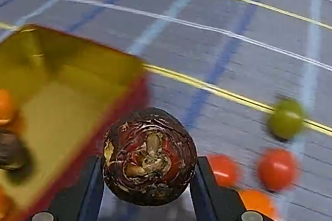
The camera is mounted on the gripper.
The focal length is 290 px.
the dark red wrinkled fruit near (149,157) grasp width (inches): 1.4
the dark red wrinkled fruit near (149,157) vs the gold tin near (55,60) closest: dark red wrinkled fruit
